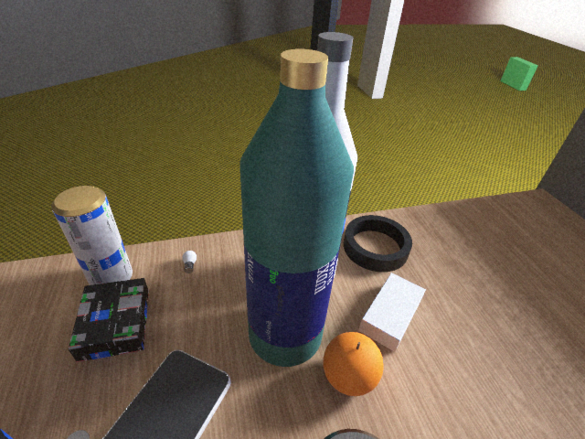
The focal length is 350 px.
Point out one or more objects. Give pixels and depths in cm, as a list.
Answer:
- box (110, 320): 39.2 cm
- can (92, 234): 39.0 cm
- bulb (189, 261): 48.1 cm

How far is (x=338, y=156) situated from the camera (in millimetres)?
248

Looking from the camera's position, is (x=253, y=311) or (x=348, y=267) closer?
(x=253, y=311)

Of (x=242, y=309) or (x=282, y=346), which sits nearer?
(x=282, y=346)

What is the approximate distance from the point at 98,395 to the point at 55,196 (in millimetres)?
1533

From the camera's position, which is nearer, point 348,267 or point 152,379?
point 152,379

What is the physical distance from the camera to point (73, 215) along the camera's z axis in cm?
36.8

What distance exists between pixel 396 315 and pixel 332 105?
0.253 m

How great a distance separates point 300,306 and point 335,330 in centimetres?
12.8

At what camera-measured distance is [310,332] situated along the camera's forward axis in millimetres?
359

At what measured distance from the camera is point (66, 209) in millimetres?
368

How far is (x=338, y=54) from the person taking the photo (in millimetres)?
302

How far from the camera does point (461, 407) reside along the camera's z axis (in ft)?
1.204

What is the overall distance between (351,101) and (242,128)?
90.3cm

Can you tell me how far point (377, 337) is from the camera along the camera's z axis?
0.415m

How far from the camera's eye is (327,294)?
1.115 ft

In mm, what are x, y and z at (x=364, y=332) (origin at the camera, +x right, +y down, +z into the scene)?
(86, 135, 424)

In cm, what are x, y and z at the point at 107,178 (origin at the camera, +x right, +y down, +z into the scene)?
(-89.4, -19.7, 171.2)
